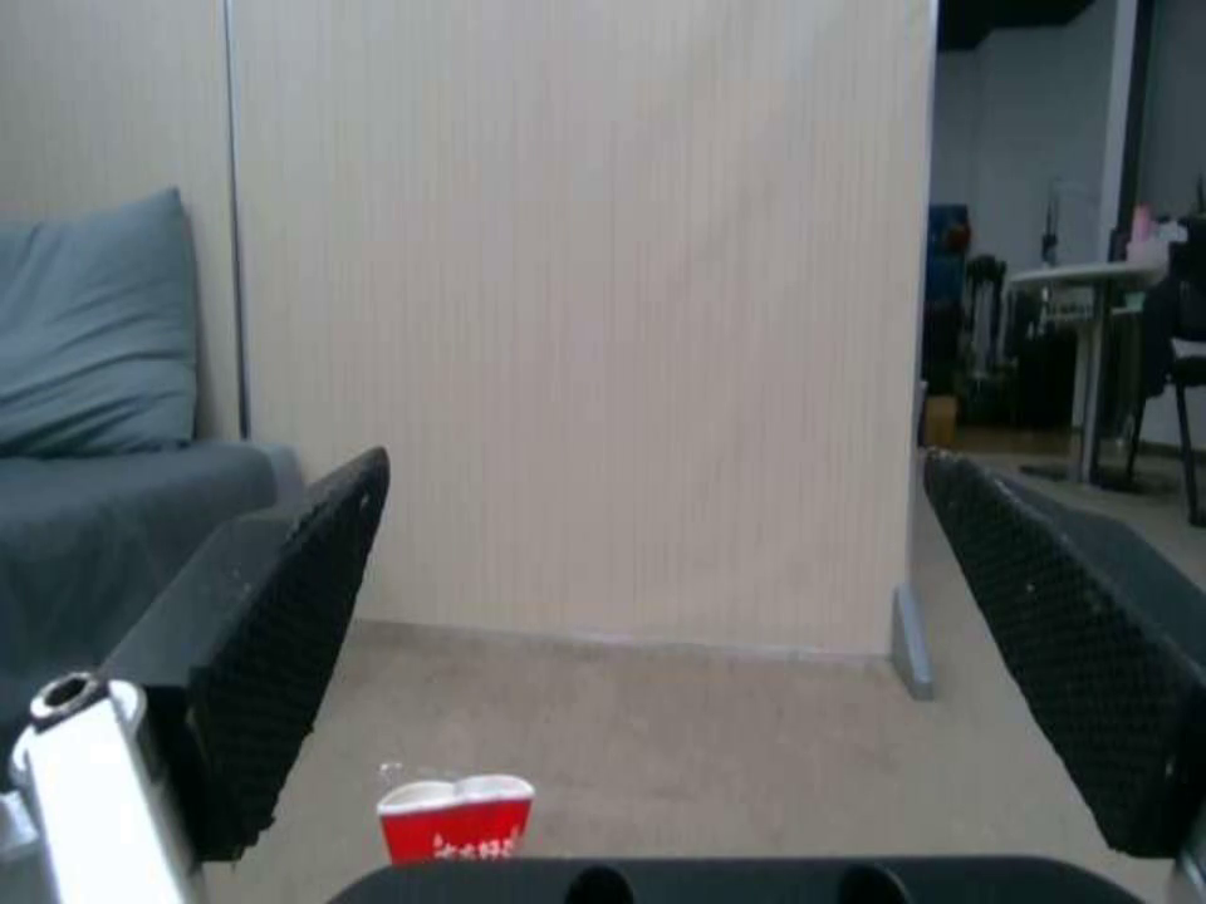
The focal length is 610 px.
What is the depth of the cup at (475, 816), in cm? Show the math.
Physical size ≈ 14.0 cm
Endpoints: (380, 823), (530, 812)
Apparent size = √((530 - 380)² + (823 - 812)²) = 150 px
Depth = focal length · physical size / apparent size = 610 · 14.0 / 150 = 56.9 cm
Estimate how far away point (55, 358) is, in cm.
102.8
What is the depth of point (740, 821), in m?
0.77
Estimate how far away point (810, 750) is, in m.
0.92
